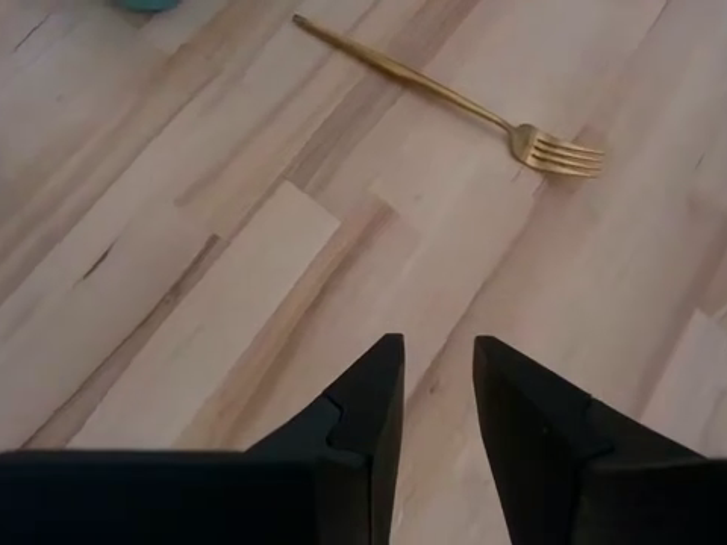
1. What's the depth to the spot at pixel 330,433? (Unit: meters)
0.063m
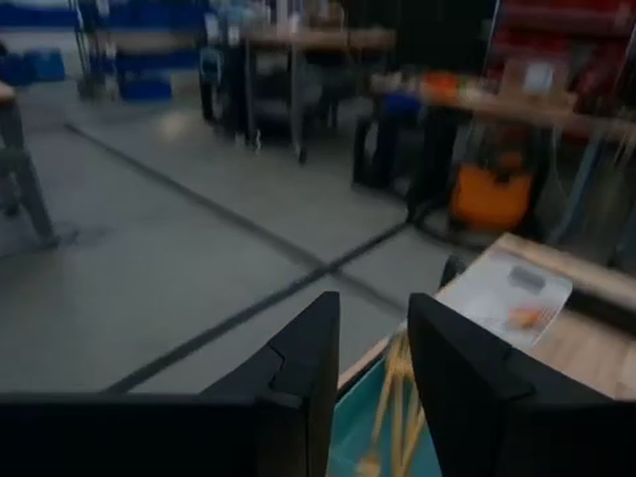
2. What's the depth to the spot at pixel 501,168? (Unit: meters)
2.545m
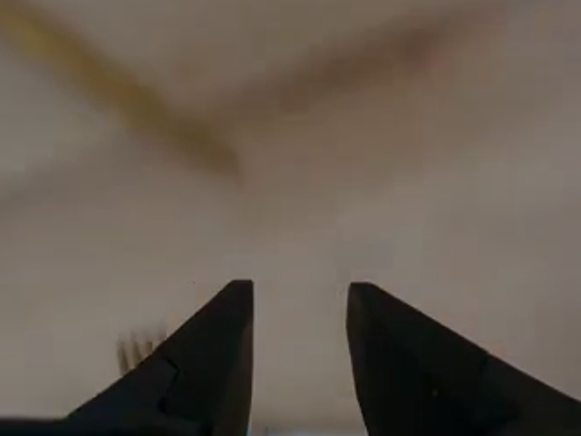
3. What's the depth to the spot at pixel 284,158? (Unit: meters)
0.163m
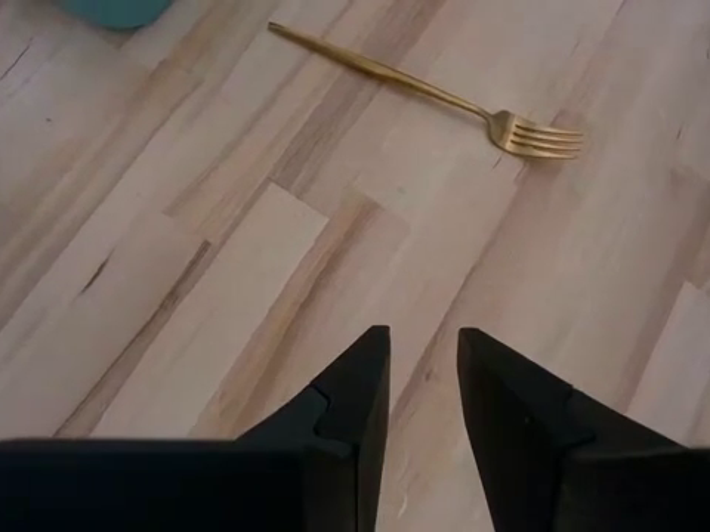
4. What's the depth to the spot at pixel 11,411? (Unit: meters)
0.259m
